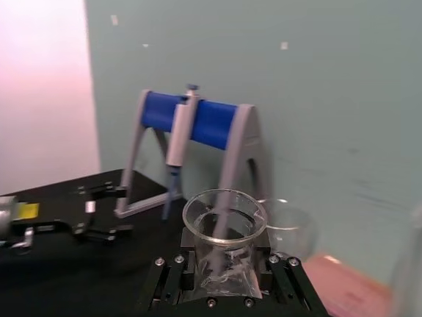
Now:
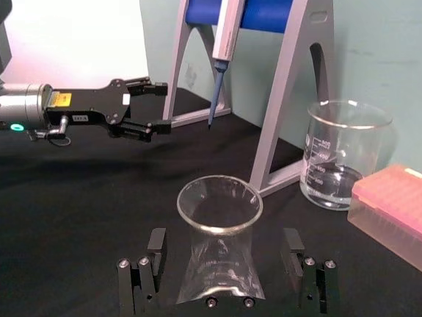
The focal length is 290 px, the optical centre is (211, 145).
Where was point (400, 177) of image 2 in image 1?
[323, 265]
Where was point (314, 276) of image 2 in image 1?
on the gripper
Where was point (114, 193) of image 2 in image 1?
[73, 297]
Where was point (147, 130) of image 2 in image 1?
[111, 237]
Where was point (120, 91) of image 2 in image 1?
[84, 198]
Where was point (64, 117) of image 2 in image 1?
[29, 228]
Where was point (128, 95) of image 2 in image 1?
[92, 203]
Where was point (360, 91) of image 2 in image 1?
[288, 190]
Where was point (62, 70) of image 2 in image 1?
[8, 152]
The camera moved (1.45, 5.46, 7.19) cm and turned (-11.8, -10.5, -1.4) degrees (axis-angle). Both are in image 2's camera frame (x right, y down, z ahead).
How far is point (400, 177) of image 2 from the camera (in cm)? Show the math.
Same point in image 1: (323, 265)
Lens distortion: small
With the camera's turn undone = (323, 265) rotated by (11.8, 10.5, 1.4) degrees = (377, 210)
Parallax in y = 210 - 177 = 33 px
Pixels from centre = 210 - 145 = 65 px
Depth = (focal length * move down - pixels from centre * move ahead) / parallax = (290 * 5.46 - 65 * 7.19) / 33 = (1583.4 - 467.35) / 33 = 1116.05 / 33 = 33.8 cm
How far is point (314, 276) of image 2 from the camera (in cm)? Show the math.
Same point in image 1: it moves with the camera, so can't triangulate
Estimated depth ~ 13.0 cm
